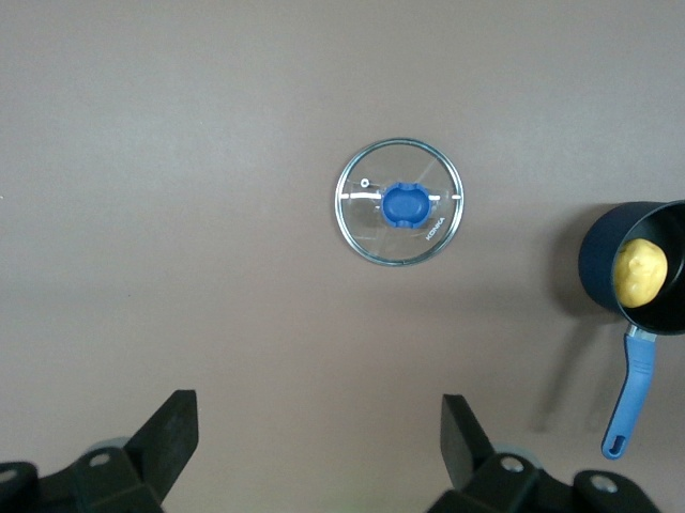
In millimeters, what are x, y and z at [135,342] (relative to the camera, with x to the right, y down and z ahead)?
(-299, 116, 585)

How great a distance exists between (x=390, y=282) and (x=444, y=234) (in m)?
0.100

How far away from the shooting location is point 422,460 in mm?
628

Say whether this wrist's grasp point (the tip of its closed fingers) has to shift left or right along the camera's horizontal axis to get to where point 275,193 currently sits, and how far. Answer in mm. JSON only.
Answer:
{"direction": "left", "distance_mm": 83}

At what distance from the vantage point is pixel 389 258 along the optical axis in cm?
57.2

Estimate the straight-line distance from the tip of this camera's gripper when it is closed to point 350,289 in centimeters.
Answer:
41.5

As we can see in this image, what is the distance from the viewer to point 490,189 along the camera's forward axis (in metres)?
0.559

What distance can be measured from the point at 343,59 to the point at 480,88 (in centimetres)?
18.1

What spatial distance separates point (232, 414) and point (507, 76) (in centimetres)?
60.3

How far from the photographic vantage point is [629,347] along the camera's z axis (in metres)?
0.524

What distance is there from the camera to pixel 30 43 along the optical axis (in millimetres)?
513

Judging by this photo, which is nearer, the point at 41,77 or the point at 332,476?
the point at 41,77

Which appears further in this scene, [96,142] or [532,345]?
[532,345]

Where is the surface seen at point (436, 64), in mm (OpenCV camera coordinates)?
(116, -252, 529)

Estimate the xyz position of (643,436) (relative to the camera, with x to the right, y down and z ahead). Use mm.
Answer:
(455, 269, 628)

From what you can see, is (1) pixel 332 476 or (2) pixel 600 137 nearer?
(2) pixel 600 137

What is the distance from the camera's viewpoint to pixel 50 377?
0.591m

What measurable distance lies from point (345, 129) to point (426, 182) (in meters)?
0.128

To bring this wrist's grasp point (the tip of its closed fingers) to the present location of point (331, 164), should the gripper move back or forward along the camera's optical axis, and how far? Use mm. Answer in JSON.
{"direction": "forward", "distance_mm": 384}

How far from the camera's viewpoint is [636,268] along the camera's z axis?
0.530 meters

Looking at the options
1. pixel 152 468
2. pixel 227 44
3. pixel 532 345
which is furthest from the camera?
pixel 532 345

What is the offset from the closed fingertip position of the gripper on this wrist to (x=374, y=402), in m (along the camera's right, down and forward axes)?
(0.052, 0.146, 0.445)

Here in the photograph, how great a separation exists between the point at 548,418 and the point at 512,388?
3.05 inches

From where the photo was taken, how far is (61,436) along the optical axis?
1.993 ft

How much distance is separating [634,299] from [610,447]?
196mm

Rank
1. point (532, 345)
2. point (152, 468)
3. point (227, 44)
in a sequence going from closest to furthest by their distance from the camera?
point (152, 468) → point (227, 44) → point (532, 345)

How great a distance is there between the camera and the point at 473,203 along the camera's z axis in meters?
0.562
